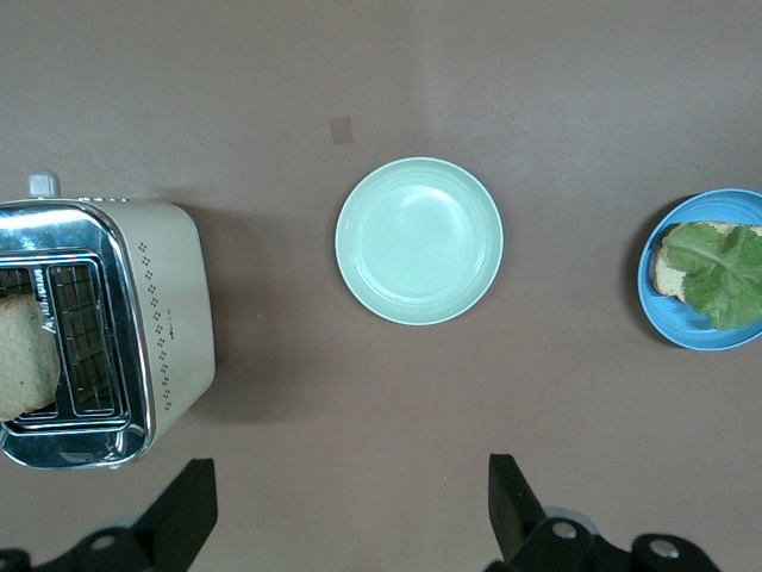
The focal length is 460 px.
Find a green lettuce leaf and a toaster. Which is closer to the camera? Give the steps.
Green lettuce leaf: at (720, 265), depth ~ 53.7 cm
Toaster: at (112, 267), depth ~ 39.5 cm
Comparison: 39.5 < 53.7
Answer: toaster
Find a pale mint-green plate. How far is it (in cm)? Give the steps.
Position in the image: (419, 229)
Edges: (336, 241), (503, 241)
Apparent span = 503 - 336 = 167 px
Physical span ~ 20.0 cm
Depth = focal length * physical span / apparent span = 460 * 20.0 / 167 = 55.1 cm
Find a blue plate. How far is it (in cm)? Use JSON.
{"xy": [684, 327], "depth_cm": 58.2}
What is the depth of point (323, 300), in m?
0.587
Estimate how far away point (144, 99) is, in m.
0.542
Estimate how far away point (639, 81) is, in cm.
53.8
